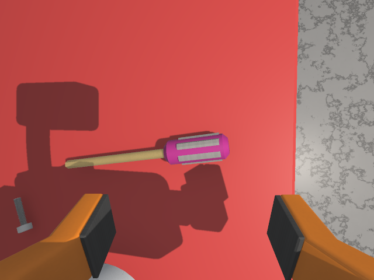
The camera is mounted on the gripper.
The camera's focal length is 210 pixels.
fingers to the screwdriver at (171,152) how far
It measures 1.8 inches.

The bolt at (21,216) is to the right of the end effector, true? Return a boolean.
false

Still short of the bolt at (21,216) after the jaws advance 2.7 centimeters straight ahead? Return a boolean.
true

